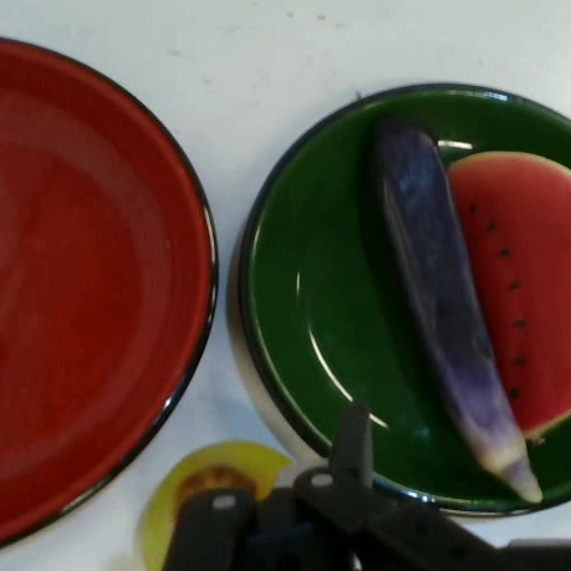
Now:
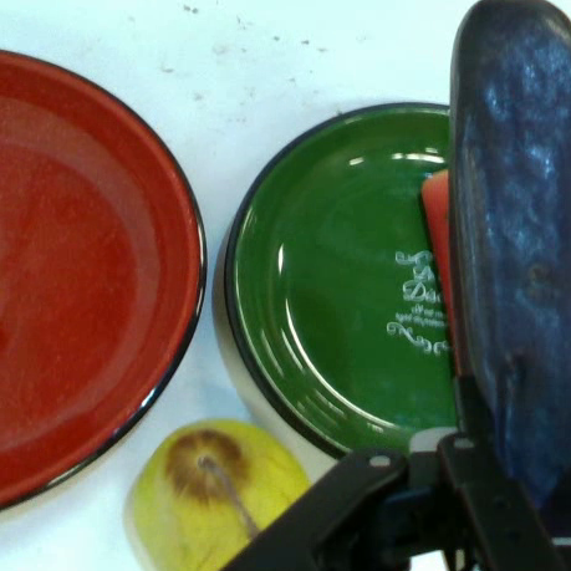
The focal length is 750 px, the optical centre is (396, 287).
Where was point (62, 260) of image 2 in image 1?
[65, 265]
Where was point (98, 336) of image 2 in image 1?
[105, 348]
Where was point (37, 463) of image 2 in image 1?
[42, 490]
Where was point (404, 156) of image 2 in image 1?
[430, 142]
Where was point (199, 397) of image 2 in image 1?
[212, 414]
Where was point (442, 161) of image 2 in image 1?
[469, 146]
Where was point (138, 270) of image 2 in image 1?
[146, 275]
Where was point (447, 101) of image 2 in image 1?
[476, 80]
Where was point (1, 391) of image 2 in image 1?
[3, 409]
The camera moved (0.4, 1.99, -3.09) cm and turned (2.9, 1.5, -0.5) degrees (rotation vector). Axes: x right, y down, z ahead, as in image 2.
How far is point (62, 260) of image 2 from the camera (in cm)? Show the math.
Same point in image 1: (65, 265)
Lens distortion: small
Without the rotation = (65, 265) rotated by (-2.9, -1.5, 0.5) degrees = (41, 300)
Parallax in y = 300 − 260 = 40 px
Pixels from centre = 300 − 287 = 13 px
Depth = (focal length × move down − pixels from centre × move ahead) ÷ parallax = (750 × 1.99 − 13 × (-3.09)) ÷ 40 = (1492.5 − (-40.17)) ÷ 40 = 1532.67 ÷ 40 = 38.3 cm
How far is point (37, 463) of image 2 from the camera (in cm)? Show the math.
Same point in image 1: (42, 490)
Lens distortion: small
Without the rotation = (42, 490) rotated by (-2.9, -1.5, 0.5) degrees = (10, 531)
Parallax in y = 531 − 463 = 68 px
Pixels from centre = 531 − 287 = 244 px
Depth = (focal length × move down − pixels from centre × move ahead) ÷ parallax = (750 × 1.99 − 244 × (-3.09)) ÷ 68 = (1492.5 − (-753.96)) ÷ 68 = 2246.46 ÷ 68 = 33.0 cm
